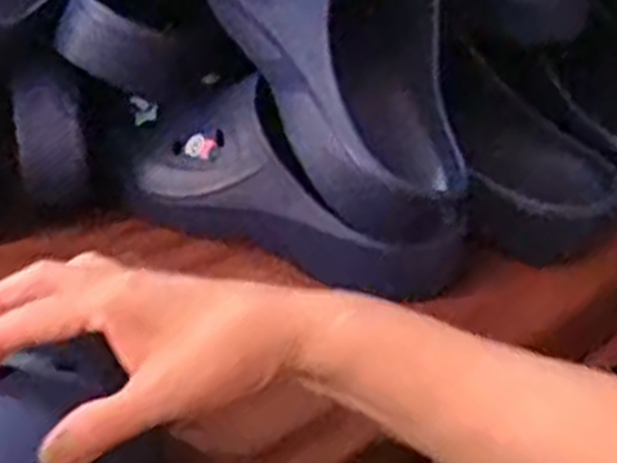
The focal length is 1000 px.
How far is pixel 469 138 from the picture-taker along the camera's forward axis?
2.033 ft

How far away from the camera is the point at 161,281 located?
41.0 cm

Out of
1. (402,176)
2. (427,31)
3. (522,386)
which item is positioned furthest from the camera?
(427,31)

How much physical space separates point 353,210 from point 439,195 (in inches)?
1.89

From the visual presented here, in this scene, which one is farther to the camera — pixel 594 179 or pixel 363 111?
pixel 594 179

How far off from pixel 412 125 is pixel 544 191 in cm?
10.0

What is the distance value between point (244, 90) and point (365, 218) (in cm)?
11.4

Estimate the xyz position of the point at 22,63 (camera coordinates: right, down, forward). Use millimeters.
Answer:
(-171, -100, 597)

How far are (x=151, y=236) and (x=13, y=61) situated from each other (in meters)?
0.133

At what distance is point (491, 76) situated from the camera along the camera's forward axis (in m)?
0.654

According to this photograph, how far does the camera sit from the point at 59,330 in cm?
41.1

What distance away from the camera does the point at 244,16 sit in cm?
59.9

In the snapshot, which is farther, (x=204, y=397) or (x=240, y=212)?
(x=240, y=212)

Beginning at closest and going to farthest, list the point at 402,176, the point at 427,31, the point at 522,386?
the point at 522,386 < the point at 402,176 < the point at 427,31

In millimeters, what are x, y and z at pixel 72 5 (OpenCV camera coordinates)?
(-140, -133, 596)

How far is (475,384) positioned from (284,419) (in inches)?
4.95

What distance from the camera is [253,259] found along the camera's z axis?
0.594 meters

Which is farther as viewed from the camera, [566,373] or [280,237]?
[280,237]

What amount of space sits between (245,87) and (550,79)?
0.674 feet

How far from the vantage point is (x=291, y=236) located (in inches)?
23.30

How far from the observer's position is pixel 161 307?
15.81 inches

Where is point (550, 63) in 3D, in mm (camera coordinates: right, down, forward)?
(159, -109, 675)

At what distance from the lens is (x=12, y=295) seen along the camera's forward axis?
1.417ft
